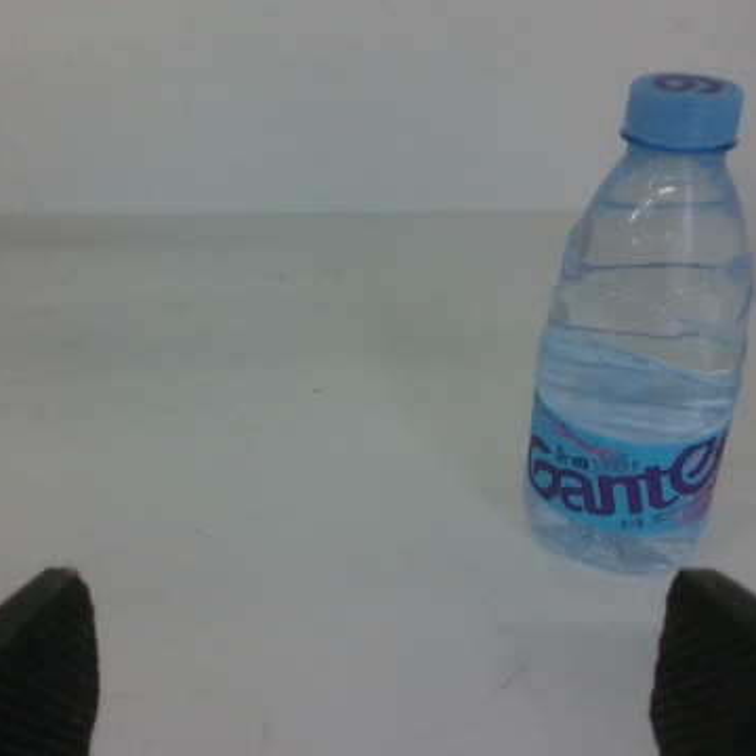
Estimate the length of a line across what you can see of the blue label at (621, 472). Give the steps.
Physical span ≈ 6.2 cm
Endpoints: (527, 455), (713, 489)
Apparent span = √((713 - 527)² + (489 - 455)²) = 189 px
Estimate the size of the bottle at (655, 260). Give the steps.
Physical span ≈ 16.7 cm
Endpoints: (607, 568), (685, 74)
Apparent span = √((685 - 607)² + (568 - 74)²) = 500 px
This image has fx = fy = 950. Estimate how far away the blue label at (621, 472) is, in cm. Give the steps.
Distance = focal length × physical span / apparent span = 950 × 6.2 / 189 = 31.2 cm
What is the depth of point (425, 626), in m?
0.32
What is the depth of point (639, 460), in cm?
30.7
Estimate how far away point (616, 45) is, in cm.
58.4
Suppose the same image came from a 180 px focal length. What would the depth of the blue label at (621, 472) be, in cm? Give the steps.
Distance = focal length × physical span / apparent span = 180 × 6.2 / 189 = 5.9 cm
